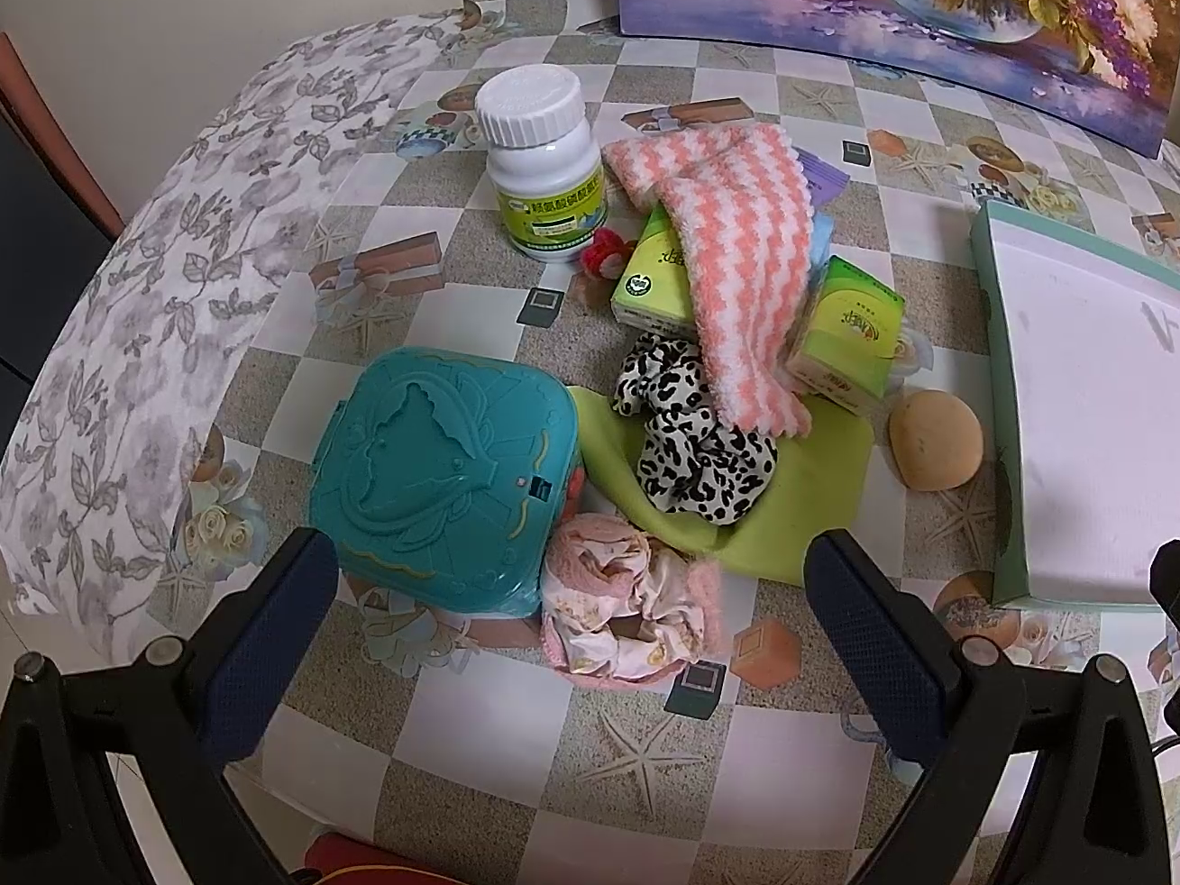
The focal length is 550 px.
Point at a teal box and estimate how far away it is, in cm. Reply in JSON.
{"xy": [446, 461], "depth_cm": 16.3}
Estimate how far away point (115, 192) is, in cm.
101.5
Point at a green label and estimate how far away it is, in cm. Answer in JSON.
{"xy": [562, 221], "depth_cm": 27.6}
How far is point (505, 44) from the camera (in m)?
0.46
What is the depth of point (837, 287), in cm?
23.6
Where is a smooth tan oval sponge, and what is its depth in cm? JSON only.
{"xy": [937, 441], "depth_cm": 20.8}
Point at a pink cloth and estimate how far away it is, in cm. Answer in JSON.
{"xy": [732, 193], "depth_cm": 23.6}
